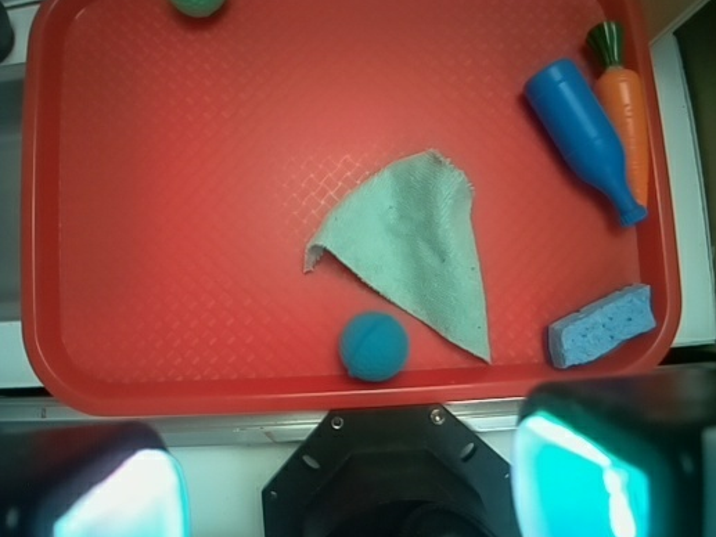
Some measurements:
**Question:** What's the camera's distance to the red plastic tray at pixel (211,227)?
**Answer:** 28.3 cm

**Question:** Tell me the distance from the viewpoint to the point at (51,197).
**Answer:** 27.8 cm

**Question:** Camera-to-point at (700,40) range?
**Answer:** 29.1 cm

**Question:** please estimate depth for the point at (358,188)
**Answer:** 28.0 cm

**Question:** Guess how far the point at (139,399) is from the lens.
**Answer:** 25.8 cm

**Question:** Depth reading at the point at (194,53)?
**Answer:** 29.7 cm

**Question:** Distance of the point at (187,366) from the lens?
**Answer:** 27.3 cm

